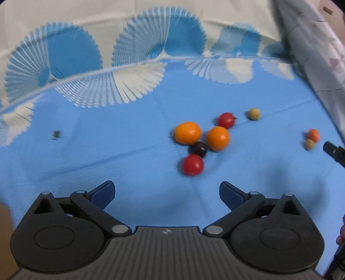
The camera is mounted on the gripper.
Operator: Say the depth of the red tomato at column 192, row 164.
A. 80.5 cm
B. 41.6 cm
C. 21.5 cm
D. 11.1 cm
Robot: C
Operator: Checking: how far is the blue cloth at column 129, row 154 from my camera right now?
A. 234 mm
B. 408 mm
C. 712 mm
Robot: A
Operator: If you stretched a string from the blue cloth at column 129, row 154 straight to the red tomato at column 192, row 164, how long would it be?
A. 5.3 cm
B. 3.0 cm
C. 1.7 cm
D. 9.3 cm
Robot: D
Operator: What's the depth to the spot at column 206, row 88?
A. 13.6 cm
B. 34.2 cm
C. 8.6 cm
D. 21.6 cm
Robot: B
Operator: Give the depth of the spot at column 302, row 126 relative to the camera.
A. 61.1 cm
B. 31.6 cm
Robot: B
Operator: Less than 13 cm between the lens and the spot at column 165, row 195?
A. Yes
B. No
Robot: B
